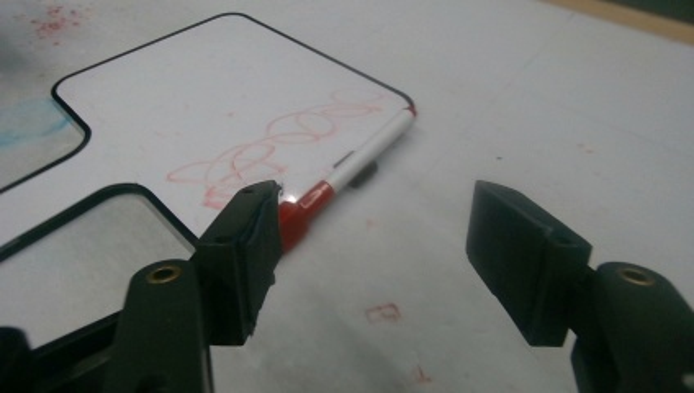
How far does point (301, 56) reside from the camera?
0.269m

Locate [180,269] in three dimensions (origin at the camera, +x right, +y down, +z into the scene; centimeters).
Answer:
(-3.2, 1.4, 6.8)

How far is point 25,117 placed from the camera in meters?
0.227

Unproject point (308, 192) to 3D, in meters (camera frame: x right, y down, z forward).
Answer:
(-0.019, -0.002, 0.181)

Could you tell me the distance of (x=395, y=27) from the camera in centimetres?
30.7

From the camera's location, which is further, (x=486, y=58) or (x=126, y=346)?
(x=486, y=58)

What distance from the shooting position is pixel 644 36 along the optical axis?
0.305 meters

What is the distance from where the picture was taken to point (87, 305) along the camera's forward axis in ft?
0.493

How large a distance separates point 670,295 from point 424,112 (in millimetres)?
189

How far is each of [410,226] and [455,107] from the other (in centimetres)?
10.5

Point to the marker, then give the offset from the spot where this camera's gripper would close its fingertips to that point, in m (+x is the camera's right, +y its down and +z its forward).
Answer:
(352,167), offset (-0.005, -0.022, 0.080)

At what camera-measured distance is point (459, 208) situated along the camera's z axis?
18.6 centimetres

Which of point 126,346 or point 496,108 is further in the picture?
point 496,108

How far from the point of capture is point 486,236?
3.67 inches

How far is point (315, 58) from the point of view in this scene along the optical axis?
0.268 meters

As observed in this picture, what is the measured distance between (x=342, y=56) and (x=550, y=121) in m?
0.155

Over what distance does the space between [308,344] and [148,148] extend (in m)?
0.147

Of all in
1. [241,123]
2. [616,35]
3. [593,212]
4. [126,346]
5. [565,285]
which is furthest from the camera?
[616,35]
